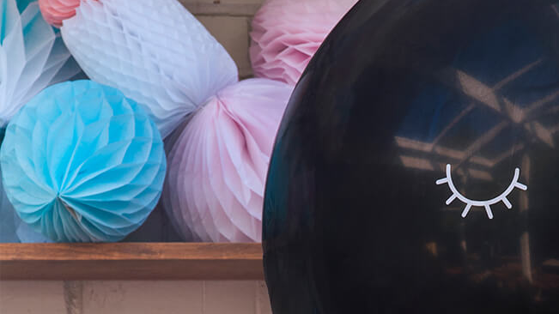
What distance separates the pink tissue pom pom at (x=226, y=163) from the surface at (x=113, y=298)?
0.3 meters
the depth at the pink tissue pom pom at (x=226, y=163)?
1.8 meters
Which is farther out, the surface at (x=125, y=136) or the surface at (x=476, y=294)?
the surface at (x=125, y=136)
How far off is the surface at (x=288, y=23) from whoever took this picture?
1.9 meters
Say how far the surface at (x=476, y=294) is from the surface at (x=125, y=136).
0.5 meters
